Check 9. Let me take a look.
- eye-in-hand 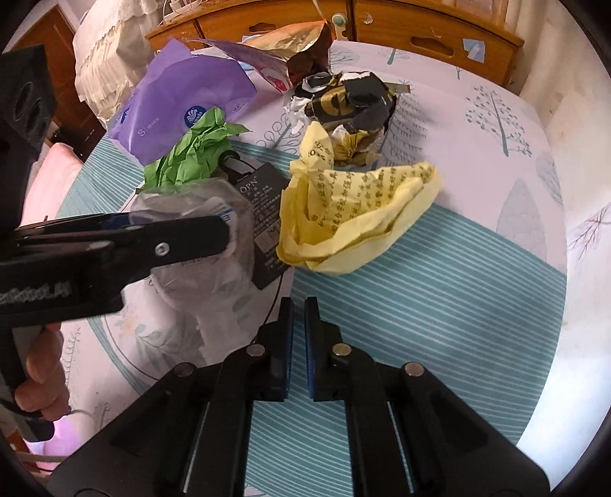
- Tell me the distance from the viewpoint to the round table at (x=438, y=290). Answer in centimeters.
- 12.6 cm from the camera.
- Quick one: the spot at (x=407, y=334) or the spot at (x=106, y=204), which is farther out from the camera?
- The spot at (x=106, y=204) is deeper.
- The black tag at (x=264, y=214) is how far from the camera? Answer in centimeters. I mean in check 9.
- 15.2 cm.
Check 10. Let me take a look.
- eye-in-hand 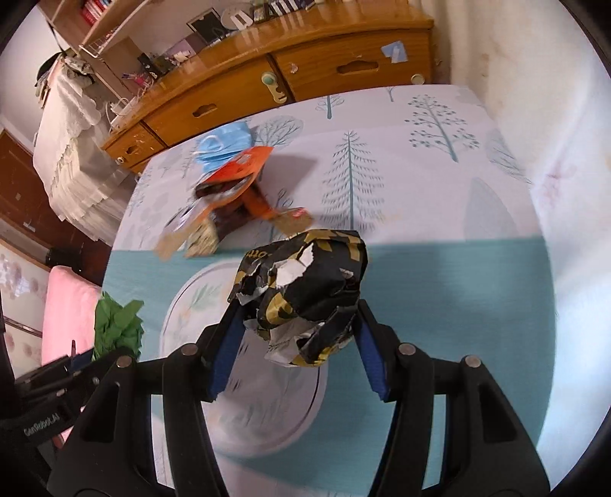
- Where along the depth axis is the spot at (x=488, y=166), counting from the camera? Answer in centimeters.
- The spot at (x=488, y=166) sits about 19.9 cm away.
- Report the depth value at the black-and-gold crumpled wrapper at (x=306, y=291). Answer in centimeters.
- Around 11.3 cm.
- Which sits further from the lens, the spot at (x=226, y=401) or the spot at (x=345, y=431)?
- The spot at (x=226, y=401) is deeper.
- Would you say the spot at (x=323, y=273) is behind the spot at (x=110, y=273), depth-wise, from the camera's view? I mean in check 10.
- no
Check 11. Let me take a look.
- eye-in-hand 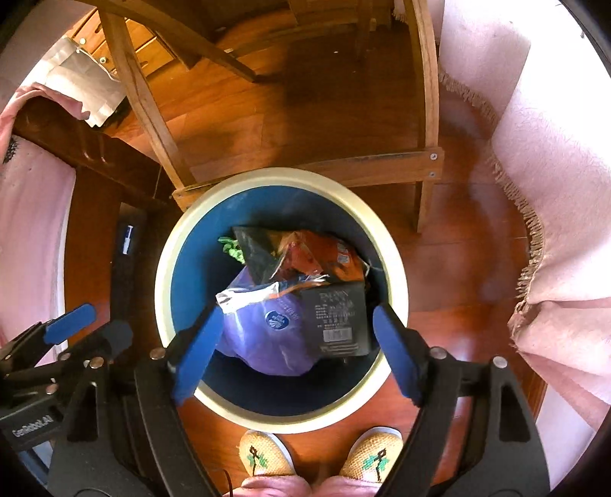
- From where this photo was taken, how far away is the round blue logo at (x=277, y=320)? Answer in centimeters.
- Somewhere near 25.9 cm.
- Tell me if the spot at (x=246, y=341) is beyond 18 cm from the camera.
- yes
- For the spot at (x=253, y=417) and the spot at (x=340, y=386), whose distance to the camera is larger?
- The spot at (x=340, y=386), it's more distant.
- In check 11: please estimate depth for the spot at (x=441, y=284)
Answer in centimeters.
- About 40.6 cm from the camera.
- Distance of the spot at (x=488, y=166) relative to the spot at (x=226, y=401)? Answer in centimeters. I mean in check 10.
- 39.6 cm
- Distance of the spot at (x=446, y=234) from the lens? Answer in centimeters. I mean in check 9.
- It's roughly 13.8 cm from the lens.
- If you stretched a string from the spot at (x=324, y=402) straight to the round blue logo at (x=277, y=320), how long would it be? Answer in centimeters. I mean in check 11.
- Around 10.9 cm.
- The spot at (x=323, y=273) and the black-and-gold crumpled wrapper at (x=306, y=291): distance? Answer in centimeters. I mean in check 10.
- 1.2 cm or so.
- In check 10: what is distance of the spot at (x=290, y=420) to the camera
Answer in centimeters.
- I'd estimate 16.7 cm.
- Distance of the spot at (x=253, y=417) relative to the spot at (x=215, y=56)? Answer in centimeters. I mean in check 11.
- Somewhere around 81.6 cm.
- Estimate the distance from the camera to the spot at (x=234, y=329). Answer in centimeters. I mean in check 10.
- I'd say 11.0 cm.
